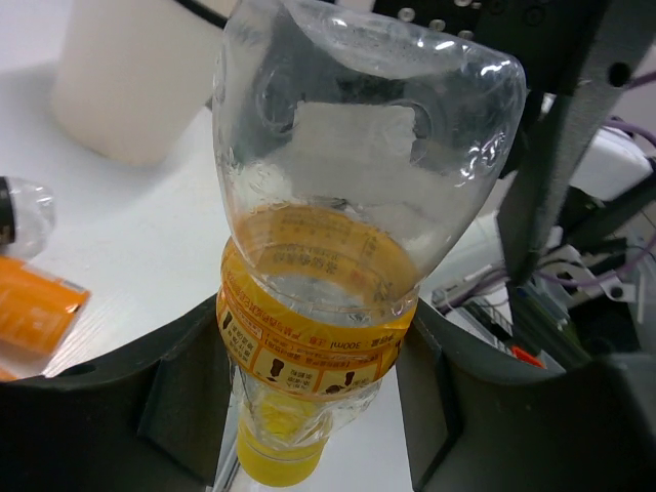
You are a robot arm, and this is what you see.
1. What's the distance to the black cap at pixel (x=15, y=215) from the camera position, in inches? No need to be exact. Answer in a sentence.
The black cap at pixel (x=15, y=215) sits 14 inches from the camera.
2. Compare the depth of the spot at pixel (x=137, y=231) and the orange bottle at pixel (x=31, y=308); which is closer to the camera? Answer in a sentence.
Of the spot at pixel (x=137, y=231) and the orange bottle at pixel (x=31, y=308), the shallower in depth is the orange bottle at pixel (x=31, y=308).
3. Guess how far the spot at pixel (x=114, y=156) is from the lens. Give it in inches. No need to be exact. Answer in a sentence.
Measured from the camera, the spot at pixel (x=114, y=156) is 20 inches away.
4. Is distance camera to the spot at pixel (x=204, y=456) smaller than 7 inches?
yep
5. Looking at this photo, what's the depth of the spot at pixel (x=503, y=309), in inches? No need to be exact. Answer in a sentence.
The spot at pixel (x=503, y=309) appears at a camera distance of 45 inches.
6. What's the depth of the spot at pixel (x=171, y=270) in this frame, in inches? No need to be exact. Answer in a sentence.
From the lens, the spot at pixel (x=171, y=270) is about 19 inches away.
